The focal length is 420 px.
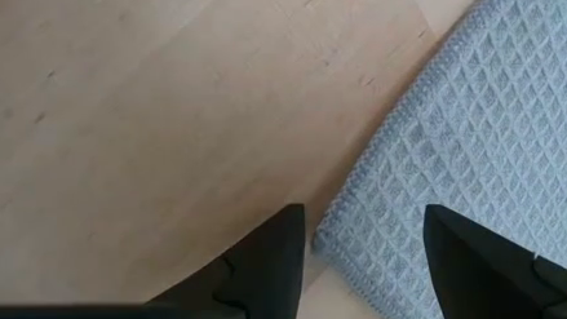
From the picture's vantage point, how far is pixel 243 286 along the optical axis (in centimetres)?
6.6

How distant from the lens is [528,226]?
14.7cm

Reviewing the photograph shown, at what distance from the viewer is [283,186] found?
0.106 m

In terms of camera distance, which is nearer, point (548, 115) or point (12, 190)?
point (12, 190)

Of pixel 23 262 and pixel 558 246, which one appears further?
pixel 558 246

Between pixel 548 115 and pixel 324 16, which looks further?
pixel 548 115

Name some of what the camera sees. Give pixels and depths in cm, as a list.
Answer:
- towel (545,125): 13.8 cm

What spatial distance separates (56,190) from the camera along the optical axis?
0.286ft

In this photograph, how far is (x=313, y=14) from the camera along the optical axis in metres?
0.098

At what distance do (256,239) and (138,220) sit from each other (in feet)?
0.092

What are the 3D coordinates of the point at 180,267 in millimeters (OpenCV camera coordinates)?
(-24, 25, 101)

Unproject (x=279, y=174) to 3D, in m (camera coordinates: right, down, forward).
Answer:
(-0.001, 0.004, 0.105)

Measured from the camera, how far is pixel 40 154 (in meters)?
0.085

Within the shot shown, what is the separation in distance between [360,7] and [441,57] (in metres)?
0.028

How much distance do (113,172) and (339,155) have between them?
0.054 metres

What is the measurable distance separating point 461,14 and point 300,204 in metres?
0.072

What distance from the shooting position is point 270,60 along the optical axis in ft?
0.318

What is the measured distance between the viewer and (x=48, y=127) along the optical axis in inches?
3.30
